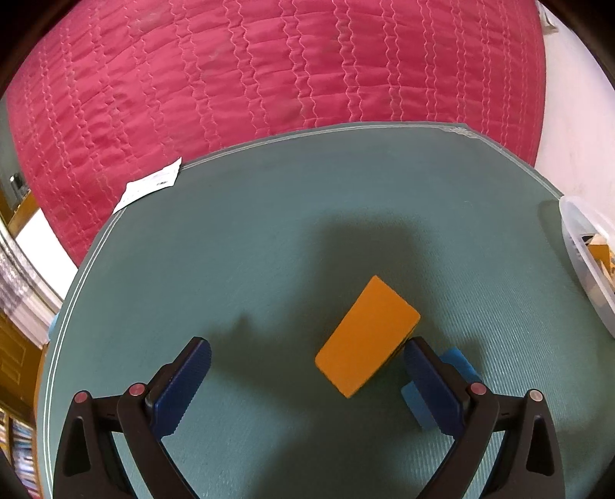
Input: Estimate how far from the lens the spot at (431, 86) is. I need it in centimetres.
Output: 36.6 centimetres
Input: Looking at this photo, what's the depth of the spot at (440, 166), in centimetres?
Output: 25.0 centimetres
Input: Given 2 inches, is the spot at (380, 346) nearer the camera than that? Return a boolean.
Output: False
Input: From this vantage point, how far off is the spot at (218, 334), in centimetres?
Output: 14.2 centimetres
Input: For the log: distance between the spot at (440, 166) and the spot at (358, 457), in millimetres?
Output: 313 millimetres
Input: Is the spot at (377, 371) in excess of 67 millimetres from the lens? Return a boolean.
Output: True
